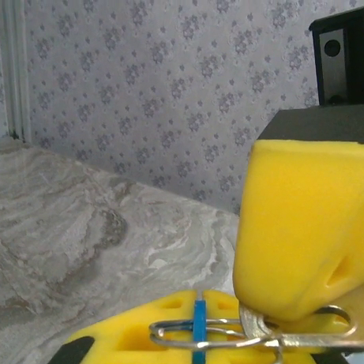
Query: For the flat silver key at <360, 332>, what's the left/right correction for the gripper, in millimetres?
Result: 33 to the right
